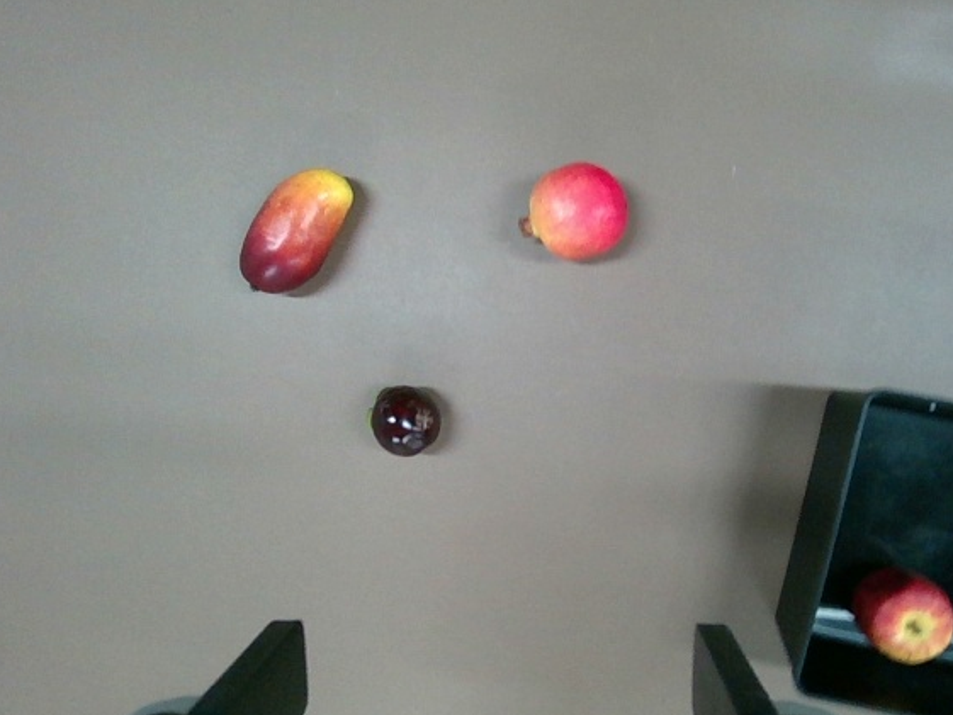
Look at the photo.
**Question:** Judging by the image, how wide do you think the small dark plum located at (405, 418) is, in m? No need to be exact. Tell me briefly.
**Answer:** 0.06 m or so.

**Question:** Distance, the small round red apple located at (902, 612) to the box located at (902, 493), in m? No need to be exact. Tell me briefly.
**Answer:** Looks like 0.11 m.

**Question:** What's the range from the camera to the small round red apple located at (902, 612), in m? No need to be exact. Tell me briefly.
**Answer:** About 0.52 m from the camera.

